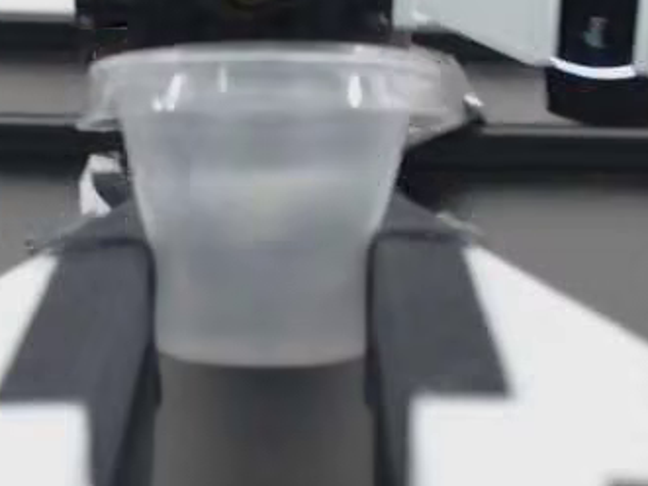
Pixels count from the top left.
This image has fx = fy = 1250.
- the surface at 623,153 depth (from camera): 65.3 centimeters
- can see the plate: no
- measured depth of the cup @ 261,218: 10.3 centimeters
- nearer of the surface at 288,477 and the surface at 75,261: the surface at 75,261
